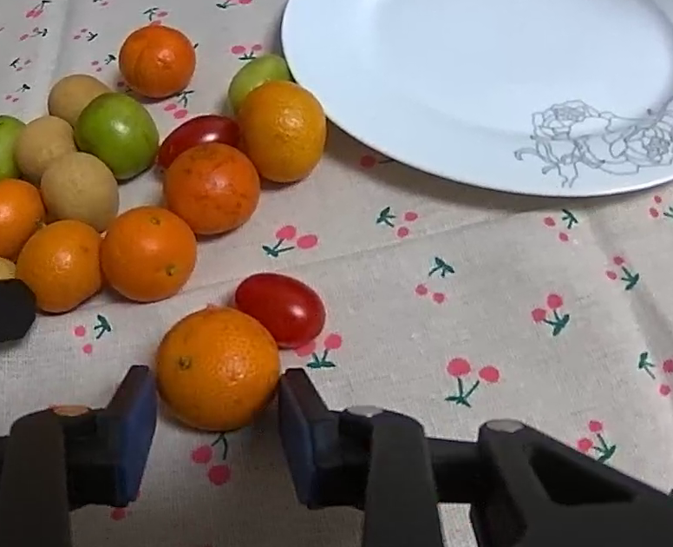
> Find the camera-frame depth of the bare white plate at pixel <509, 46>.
~255 millimetres
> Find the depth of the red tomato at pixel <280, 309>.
~178 millimetres
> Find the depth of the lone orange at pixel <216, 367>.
~158 millimetres
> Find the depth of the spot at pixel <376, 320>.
~191 millimetres
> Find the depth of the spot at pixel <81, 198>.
~208 millimetres
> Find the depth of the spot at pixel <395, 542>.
~66 millimetres
